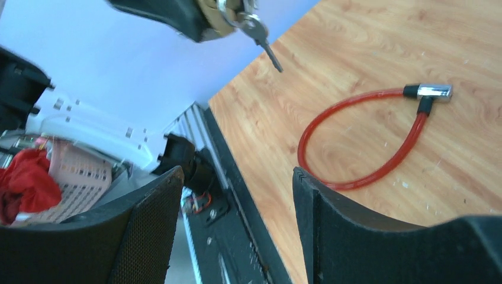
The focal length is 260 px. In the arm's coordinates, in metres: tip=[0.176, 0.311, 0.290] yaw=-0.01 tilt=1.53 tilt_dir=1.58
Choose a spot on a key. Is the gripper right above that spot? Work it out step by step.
Key: at (255, 29)
Where the gripper would land: (356, 264)
Error right in the picture: about 0.047 m (measured parallel to the ground, though from here the point appears left of the landing spot)
Error up in the picture: about 0.027 m
Picture right, in the arm's axes = (cos(yaw), sin(yaw)) = (cos(-0.01), sin(-0.01)) = (1.000, -0.010)
Picture up, in the arm's axes = (-sin(yaw), cos(yaw)) = (0.010, 1.000)
Move = error right * picture right + error up * picture up = 0.047 * (1.000, -0.010) + 0.027 * (0.010, 1.000) = (0.047, 0.027) m
Target = tip + move = (0.176, 0.311) + (0.047, 0.027) = (0.223, 0.338) m
Length of the move = sqrt(0.047^2 + 0.027^2) = 0.054 m
Lined up (within 0.02 m)? 0.054 >= 0.02, so no
